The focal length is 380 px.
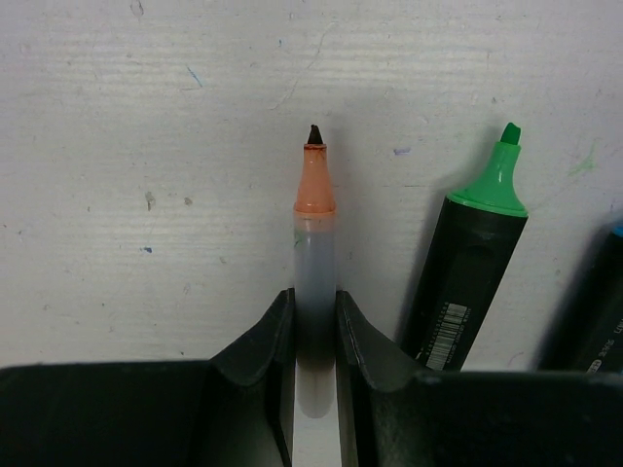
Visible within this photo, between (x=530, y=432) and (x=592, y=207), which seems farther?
(x=592, y=207)

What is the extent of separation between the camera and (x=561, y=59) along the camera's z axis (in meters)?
0.119

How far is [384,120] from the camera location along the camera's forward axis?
0.129 metres

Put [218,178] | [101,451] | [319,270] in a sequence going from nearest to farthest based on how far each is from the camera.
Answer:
[101,451] < [319,270] < [218,178]

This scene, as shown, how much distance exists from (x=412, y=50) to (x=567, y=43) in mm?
47

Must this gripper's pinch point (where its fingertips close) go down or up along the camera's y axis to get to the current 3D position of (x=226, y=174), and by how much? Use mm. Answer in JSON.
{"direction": "up", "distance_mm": 42}

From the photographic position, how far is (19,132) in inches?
5.55

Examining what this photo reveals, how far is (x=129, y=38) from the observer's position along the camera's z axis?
12.8cm

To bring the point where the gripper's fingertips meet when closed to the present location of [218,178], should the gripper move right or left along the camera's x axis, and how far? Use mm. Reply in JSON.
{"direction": "left", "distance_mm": 36}

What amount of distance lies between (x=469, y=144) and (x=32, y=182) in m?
0.163

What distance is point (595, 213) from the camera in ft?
0.436

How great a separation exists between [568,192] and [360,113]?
0.253ft

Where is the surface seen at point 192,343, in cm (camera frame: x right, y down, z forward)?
(-5.4, 4.5, 16.3)

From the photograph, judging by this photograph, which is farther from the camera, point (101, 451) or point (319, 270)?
point (319, 270)

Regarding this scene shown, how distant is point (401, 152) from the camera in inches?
5.20

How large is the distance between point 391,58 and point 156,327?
139 millimetres

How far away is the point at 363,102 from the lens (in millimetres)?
128

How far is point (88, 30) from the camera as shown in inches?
5.04

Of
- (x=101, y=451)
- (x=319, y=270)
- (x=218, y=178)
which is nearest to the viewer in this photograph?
(x=101, y=451)

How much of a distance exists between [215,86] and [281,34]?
28 millimetres

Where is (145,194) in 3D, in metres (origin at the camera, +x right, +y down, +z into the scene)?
(-0.066, -0.017, 0.144)

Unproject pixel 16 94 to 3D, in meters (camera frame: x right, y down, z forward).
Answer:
(-0.110, -0.052, 0.137)

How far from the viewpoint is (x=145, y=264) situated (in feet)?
0.503

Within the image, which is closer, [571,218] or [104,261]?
[571,218]

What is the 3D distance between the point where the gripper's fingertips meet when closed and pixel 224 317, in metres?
0.041

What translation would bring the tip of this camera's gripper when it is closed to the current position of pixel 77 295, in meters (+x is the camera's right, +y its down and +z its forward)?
(-0.101, 0.006, 0.011)
